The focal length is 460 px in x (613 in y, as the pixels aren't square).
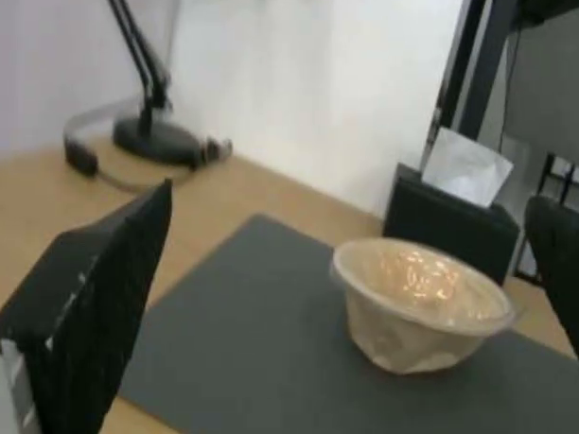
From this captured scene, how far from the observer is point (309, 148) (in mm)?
903

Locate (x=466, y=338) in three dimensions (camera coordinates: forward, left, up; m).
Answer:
(0.438, -0.172, -0.088)

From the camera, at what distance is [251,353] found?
0.421 m

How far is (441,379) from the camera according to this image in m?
0.475

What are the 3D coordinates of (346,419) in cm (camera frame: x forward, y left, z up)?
(38.6, -4.9, -12.8)

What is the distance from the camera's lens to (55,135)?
3.303ft

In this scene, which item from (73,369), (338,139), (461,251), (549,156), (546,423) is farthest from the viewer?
(549,156)

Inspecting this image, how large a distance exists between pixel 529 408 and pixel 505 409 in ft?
0.113

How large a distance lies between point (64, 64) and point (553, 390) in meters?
0.981

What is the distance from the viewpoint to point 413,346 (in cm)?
42.3

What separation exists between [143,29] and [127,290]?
89.6cm

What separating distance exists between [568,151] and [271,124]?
4.613 ft

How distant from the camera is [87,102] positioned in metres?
0.976

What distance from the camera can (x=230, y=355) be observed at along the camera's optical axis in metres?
0.410

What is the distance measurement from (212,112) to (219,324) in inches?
22.04

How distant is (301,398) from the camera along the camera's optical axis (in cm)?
39.0

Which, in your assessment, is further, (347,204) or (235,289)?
(347,204)

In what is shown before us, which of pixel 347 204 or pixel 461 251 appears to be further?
pixel 347 204

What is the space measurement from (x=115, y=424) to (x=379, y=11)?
0.702 metres

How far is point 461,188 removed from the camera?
2.441 ft

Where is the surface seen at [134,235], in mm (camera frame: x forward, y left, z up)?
(108, 35, -3)

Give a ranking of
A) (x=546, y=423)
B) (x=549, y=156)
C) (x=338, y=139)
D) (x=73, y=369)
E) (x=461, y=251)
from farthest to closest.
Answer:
(x=549, y=156) → (x=338, y=139) → (x=461, y=251) → (x=546, y=423) → (x=73, y=369)
